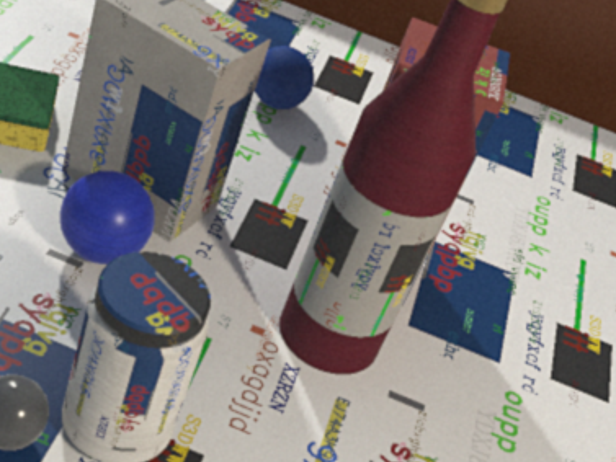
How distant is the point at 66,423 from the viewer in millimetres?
669

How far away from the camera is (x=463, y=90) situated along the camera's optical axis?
657 millimetres

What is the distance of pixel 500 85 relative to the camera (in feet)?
2.461

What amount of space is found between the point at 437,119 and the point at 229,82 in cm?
16.9

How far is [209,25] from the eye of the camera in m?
0.772

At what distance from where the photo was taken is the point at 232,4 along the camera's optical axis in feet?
3.699

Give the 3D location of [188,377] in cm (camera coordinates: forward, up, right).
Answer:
(64.3, -8.5, -6.9)

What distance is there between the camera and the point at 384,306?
745mm

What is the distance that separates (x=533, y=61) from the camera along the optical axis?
124.6cm

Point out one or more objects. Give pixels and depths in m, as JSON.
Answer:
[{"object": "ball", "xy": [107, 216], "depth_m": 0.751}, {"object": "box", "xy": [164, 97], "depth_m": 0.769}, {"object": "jar", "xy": [136, 356], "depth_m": 0.605}]

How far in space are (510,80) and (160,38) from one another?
61.6cm

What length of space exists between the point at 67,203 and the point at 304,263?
168mm

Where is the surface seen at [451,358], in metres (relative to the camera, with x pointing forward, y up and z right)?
(0.831, -0.094, 0.106)

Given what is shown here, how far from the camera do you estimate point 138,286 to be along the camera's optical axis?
617 millimetres
